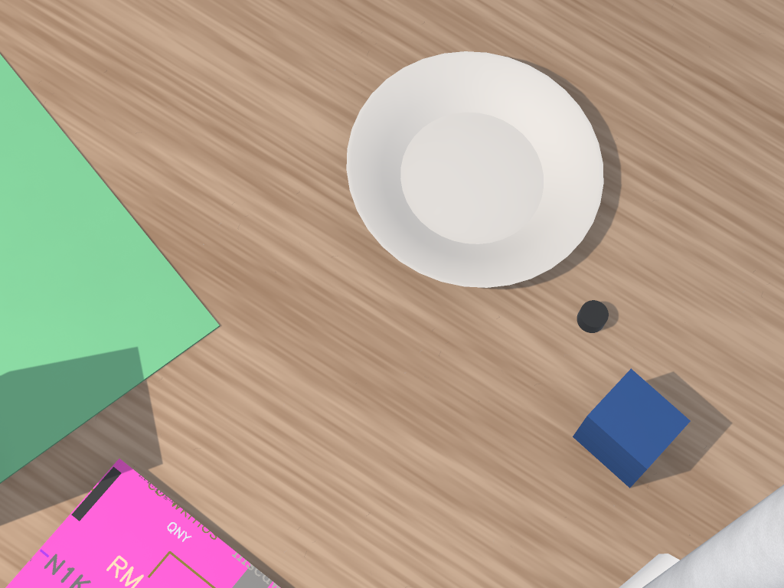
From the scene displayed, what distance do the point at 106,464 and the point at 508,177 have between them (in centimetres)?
33.0

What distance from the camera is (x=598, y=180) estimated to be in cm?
110.8

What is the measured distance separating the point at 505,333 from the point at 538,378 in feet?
0.121

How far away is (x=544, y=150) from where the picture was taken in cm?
112.9

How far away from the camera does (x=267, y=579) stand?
1.004 metres

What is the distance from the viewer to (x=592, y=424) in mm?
1025

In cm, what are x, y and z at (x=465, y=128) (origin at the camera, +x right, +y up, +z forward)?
(5.0, 11.3, 113.2)

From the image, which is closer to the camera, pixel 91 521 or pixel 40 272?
pixel 91 521

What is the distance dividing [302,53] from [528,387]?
0.282 metres

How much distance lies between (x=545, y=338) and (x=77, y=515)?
321 mm

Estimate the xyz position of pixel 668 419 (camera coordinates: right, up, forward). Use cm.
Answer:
(17.1, -7.8, 102.4)

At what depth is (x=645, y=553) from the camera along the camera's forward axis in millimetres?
1043

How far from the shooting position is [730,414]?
3.545ft

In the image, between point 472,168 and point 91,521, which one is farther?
point 472,168

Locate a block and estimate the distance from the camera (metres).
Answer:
[630, 428], 1.020 metres

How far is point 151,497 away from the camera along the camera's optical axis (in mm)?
1015

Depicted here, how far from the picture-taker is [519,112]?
3.725 feet

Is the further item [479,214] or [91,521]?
[479,214]
